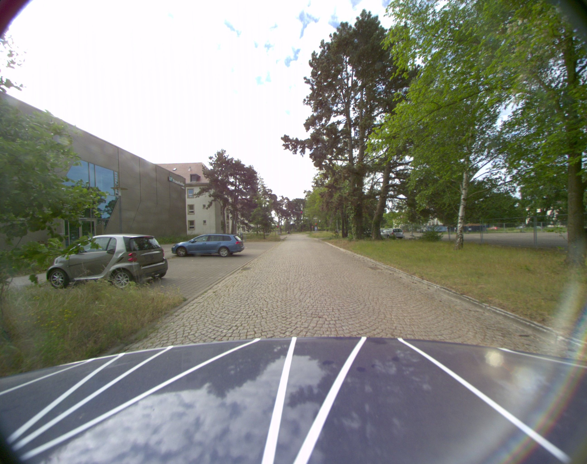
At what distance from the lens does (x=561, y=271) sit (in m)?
5.50

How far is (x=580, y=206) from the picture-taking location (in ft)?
17.7

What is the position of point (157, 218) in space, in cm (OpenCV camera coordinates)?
(-1725, -204, 2595)

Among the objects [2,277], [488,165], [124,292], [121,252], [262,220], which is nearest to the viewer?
[2,277]

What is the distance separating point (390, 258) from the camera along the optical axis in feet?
31.7

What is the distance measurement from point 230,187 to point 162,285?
35.5 m

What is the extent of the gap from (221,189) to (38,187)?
1545 inches

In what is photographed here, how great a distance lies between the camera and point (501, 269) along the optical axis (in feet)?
20.7

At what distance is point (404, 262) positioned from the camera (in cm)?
849

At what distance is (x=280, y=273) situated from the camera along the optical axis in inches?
323

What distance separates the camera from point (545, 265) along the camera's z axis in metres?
6.72

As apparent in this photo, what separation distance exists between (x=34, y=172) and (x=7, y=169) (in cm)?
44

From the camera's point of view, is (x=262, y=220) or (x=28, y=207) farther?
(x=262, y=220)

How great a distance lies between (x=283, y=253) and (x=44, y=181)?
41.6ft

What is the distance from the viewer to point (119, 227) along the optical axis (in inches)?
484

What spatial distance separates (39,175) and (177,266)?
812 cm

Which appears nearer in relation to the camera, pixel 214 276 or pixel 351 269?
pixel 214 276

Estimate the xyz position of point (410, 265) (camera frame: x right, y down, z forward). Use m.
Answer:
(4.37, 1.18, 7.77)

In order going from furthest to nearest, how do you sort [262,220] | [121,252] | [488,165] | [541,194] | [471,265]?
[262,220] → [488,165] → [541,194] → [471,265] → [121,252]

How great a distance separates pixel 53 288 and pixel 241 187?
150 ft

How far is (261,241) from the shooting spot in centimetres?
3205

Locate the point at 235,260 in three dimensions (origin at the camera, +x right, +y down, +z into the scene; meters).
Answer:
(-3.57, 1.59, 12.44)

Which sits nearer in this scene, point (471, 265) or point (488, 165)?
point (471, 265)
